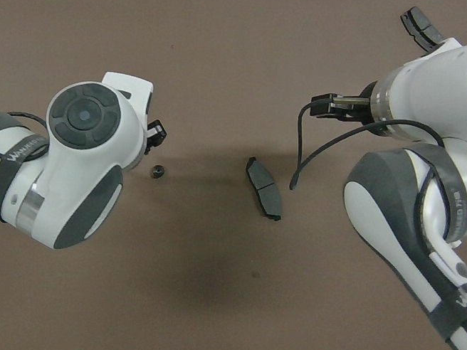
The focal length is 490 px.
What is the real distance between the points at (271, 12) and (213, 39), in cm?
12.3
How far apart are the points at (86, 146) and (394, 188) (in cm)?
28.5
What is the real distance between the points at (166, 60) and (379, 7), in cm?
41.7
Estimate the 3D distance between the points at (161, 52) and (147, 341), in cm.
50.8
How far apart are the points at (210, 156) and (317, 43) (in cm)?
29.0
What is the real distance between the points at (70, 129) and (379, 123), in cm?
35.7
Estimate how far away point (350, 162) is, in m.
0.882
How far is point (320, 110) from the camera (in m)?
0.679
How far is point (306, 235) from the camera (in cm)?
85.9
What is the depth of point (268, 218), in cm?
85.8
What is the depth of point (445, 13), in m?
0.921
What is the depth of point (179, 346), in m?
0.830
